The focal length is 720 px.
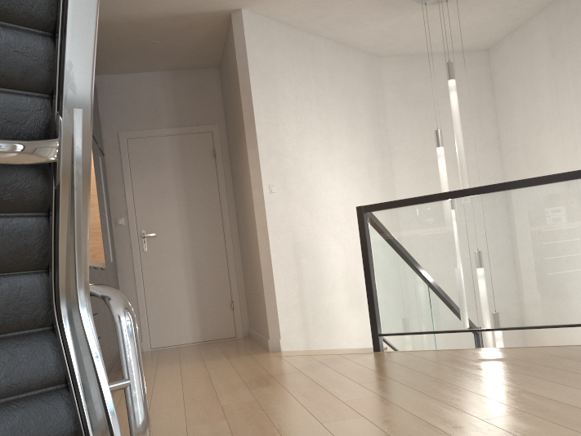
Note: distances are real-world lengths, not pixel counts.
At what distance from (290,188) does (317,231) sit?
0.49 metres

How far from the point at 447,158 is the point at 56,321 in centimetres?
720

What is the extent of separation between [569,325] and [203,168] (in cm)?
410

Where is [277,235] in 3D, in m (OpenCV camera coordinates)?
(-0.10, 0.14, 5.75)

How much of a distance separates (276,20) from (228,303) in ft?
8.98

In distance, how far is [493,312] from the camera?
4.44 meters

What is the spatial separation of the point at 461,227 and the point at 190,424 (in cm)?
219

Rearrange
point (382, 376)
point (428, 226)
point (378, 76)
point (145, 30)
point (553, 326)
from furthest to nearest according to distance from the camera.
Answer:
point (378, 76) > point (145, 30) > point (428, 226) > point (553, 326) > point (382, 376)

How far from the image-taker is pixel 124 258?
7029 millimetres

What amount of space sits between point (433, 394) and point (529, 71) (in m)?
4.68

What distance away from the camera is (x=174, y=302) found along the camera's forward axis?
23.2ft

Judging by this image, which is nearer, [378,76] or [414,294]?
[414,294]

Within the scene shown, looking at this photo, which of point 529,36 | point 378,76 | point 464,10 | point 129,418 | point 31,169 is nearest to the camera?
point 31,169

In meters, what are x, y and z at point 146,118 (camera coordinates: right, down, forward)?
(-1.40, -0.97, 7.17)

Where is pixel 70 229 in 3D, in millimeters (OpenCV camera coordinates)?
(-221, 12, 735)

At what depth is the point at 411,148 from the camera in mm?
7588

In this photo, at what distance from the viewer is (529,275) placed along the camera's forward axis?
14.1ft

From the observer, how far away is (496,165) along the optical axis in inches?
304

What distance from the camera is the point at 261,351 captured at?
5.78 metres

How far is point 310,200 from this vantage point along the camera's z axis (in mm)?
6199

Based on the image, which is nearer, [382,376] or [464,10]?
[382,376]

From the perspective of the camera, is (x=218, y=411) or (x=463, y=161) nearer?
(x=218, y=411)

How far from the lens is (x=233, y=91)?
629 cm
